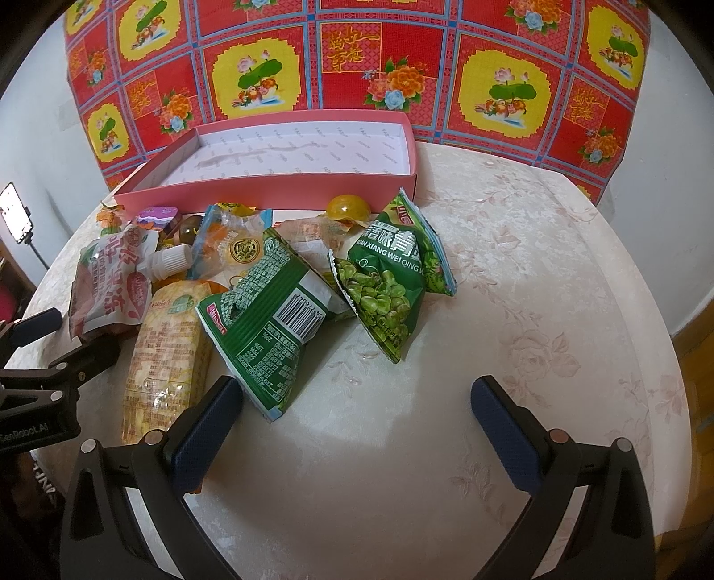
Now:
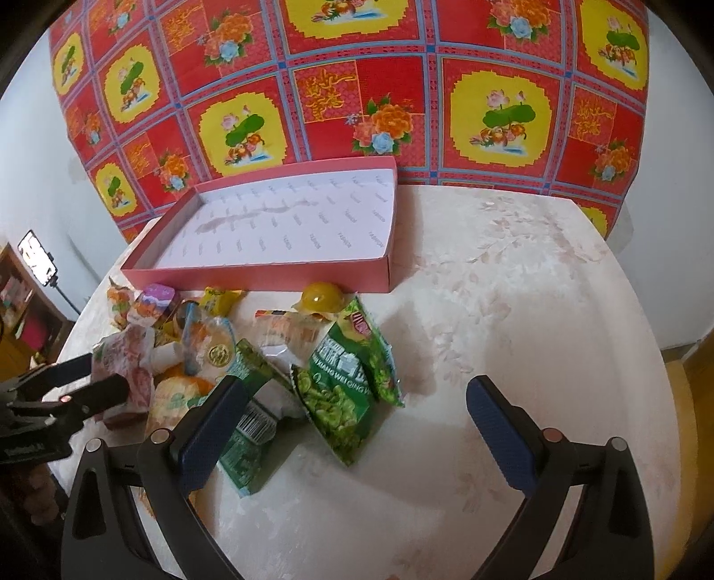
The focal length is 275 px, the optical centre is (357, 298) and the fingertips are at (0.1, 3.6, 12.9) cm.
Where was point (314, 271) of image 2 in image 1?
[341, 185]
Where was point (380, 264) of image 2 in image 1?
[409, 181]
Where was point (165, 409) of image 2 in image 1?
[165, 314]
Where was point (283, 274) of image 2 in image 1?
[305, 187]
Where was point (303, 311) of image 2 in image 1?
[331, 219]
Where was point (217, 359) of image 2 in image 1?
[243, 254]
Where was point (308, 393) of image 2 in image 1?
[353, 278]
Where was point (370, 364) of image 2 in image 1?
[423, 245]
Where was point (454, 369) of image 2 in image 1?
[481, 281]
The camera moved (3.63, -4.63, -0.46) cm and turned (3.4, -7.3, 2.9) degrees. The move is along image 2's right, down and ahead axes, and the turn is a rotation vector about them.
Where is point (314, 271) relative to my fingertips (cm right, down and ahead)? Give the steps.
In image 1: (341, 185)
Lens distortion: too large to triangulate
Depth ≈ 17.7 cm
Right of the camera = (x − centre x) × depth ÷ focal length = (314 − 357) × 17.7 ÷ 275 = -2.8 cm
Down from the camera = (y − centre y) × depth ÷ focal length = (271 − 298) × 17.7 ÷ 275 = -1.7 cm
Offset = (right, down, depth) − fingertips = (-2.8, -1.7, 17.7) − (0.1, 3.6, 12.9) = (-2.9, -5.3, 4.8) cm
Between the fingers? no
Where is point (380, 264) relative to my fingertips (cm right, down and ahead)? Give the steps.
In image 1: (409, 181)
Lens distortion: too large to triangulate
Depth ≈ 16.6 cm
Right of the camera = (x − centre x) × depth ÷ focal length = (380 − 357) × 16.6 ÷ 275 = 1.4 cm
Down from the camera = (y − centre y) × depth ÷ focal length = (264 − 298) × 16.6 ÷ 275 = -2.1 cm
Offset = (right, down, depth) − fingertips = (1.4, -2.1, 16.6) − (0.1, 3.6, 12.9) = (1.3, -5.7, 3.7) cm
Between the fingers? no
